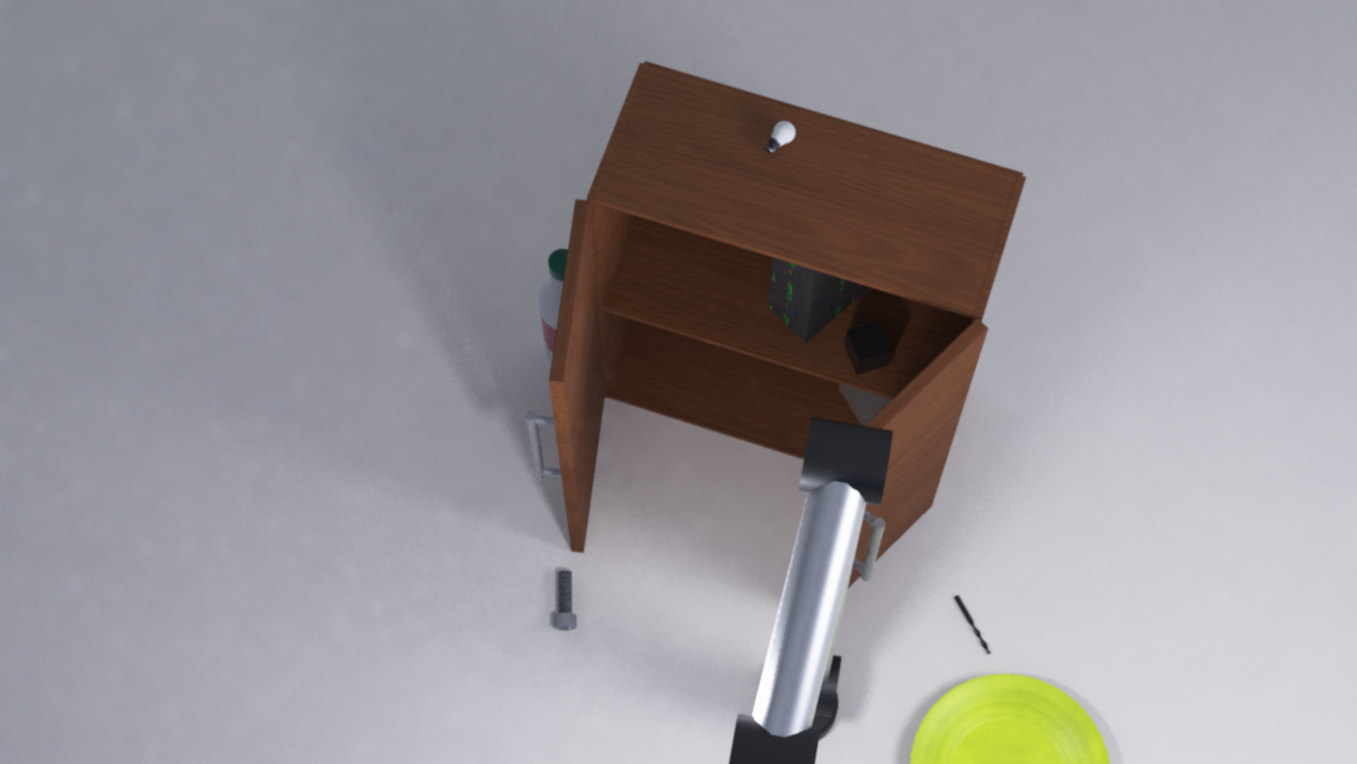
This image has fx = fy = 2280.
the surface at <347, 397> vs the bulb near <779, 137> closest: The bulb near <779, 137>
depth at the bolt near <565, 603>: 248 cm
the cube near <867, 347> depth (from camera): 230 cm
